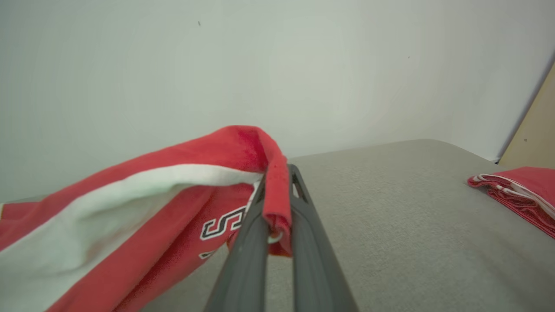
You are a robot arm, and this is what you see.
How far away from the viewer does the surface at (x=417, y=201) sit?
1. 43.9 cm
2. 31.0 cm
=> 2
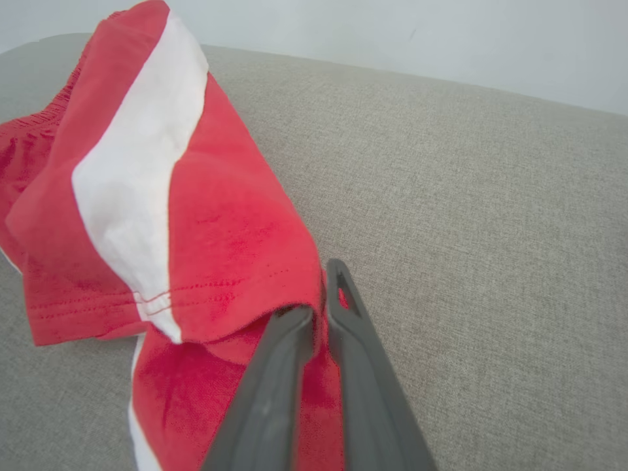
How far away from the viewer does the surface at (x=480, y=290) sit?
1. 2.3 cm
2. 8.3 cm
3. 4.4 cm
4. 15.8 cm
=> 4
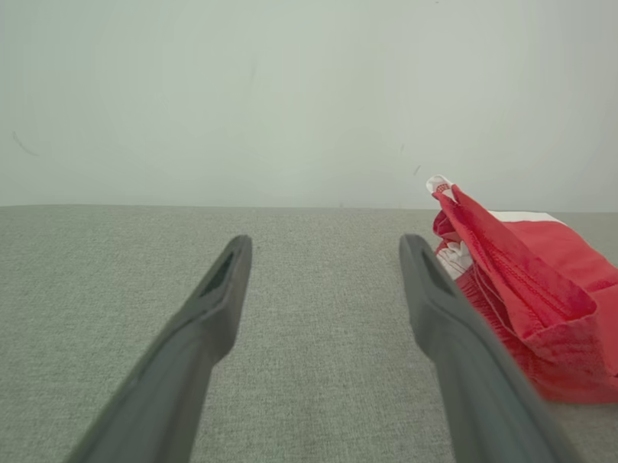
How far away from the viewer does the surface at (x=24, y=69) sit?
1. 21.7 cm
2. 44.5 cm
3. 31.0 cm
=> 2
